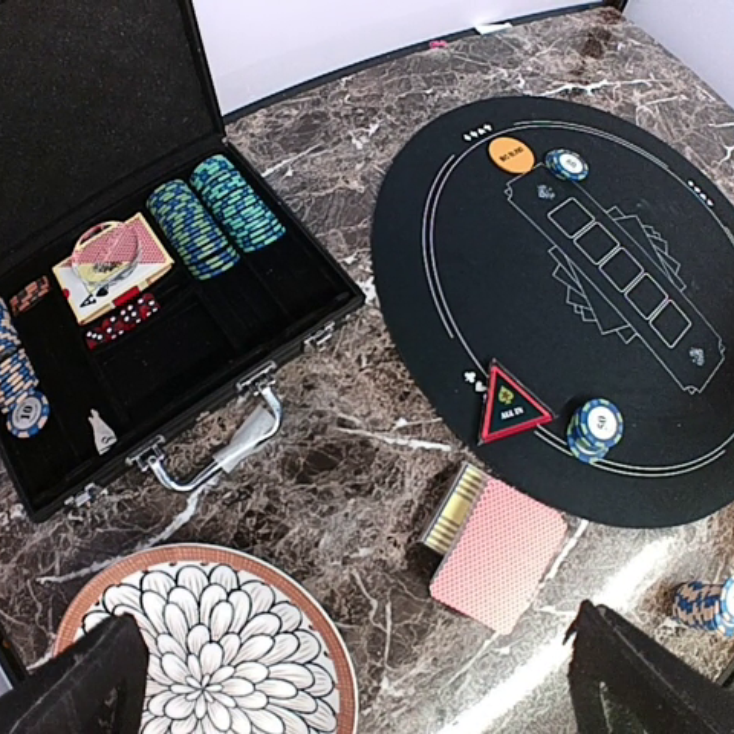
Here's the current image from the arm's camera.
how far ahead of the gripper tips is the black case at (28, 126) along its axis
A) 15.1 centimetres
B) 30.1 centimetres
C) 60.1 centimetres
B) 30.1 centimetres
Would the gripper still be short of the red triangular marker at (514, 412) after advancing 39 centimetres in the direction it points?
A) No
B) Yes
A) No
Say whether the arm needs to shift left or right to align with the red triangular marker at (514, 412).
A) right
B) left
A) right
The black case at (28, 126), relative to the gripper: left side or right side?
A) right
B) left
B) left
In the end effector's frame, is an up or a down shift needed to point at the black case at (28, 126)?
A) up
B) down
A) up
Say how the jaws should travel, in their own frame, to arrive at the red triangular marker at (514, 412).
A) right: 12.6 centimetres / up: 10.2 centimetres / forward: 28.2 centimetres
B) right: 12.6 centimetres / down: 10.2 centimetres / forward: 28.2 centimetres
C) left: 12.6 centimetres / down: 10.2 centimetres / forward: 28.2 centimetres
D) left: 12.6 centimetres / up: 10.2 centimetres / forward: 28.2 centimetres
B) right: 12.6 centimetres / down: 10.2 centimetres / forward: 28.2 centimetres
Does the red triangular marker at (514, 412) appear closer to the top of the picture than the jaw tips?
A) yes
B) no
A) yes
